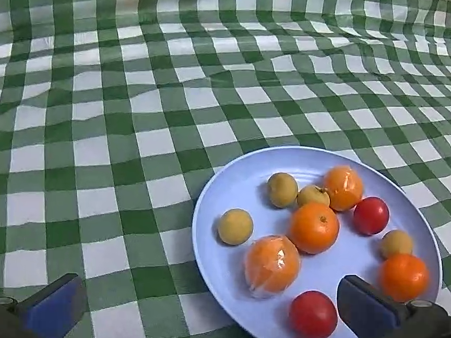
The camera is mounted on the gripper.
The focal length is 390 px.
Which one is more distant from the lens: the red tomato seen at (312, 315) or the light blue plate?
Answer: The light blue plate.
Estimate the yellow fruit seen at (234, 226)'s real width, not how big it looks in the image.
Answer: About 1.0in.
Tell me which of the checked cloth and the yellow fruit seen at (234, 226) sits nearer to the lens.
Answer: The yellow fruit.
